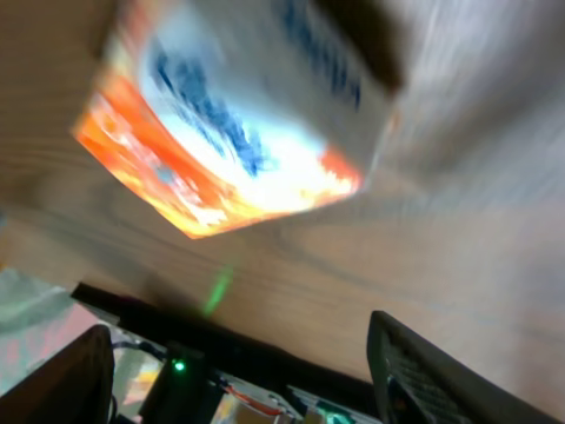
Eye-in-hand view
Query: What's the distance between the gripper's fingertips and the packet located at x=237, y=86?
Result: It's 6.4 centimeters.
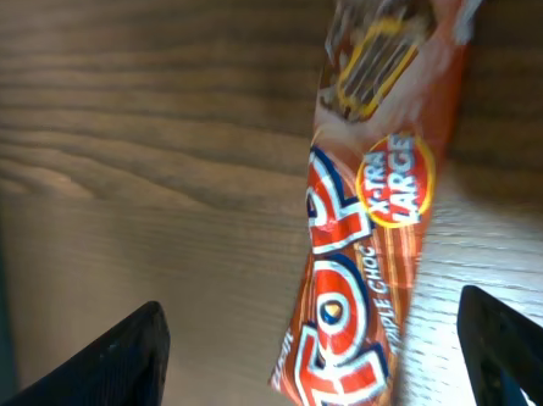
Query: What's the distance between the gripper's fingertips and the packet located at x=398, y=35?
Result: It's 8.0 centimeters.
